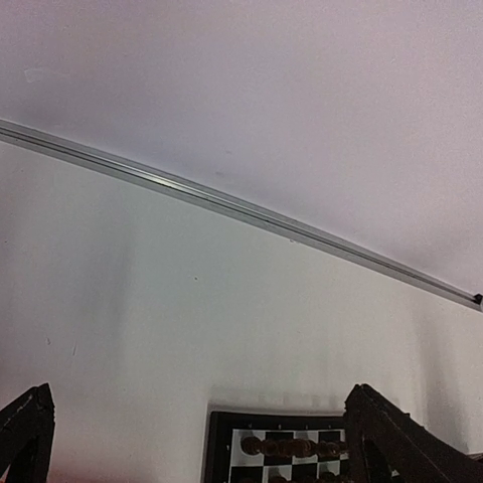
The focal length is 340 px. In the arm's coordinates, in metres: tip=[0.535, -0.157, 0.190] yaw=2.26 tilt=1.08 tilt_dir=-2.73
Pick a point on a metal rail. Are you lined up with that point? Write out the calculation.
Metal rail: pixel (190, 192)
Spot straight below the gripper: (91, 418)
Offset right in the picture ~ 0.078 m
Offset up in the picture ~ 0.242 m
Picture right, in the arm's axes = (cos(yaw), sin(yaw)) = (cos(2.26), sin(2.26)) = (-0.636, 0.772)
Picture up, in the arm's axes = (-sin(yaw), cos(yaw)) = (-0.772, -0.636)
Move = offset right * picture right + offset up * picture up = 0.078 * (-0.636, 0.772) + 0.242 * (-0.772, -0.636) = (-0.236, -0.094) m
Goal = tip + move = (0.535, -0.157) + (-0.236, -0.094) = (0.299, -0.251) m
Length of the move = sqrt((-0.236)**2 + (-0.094)**2) = 0.254 m
Lined up (within 0.02 m)? 0.254 >= 0.02, so no
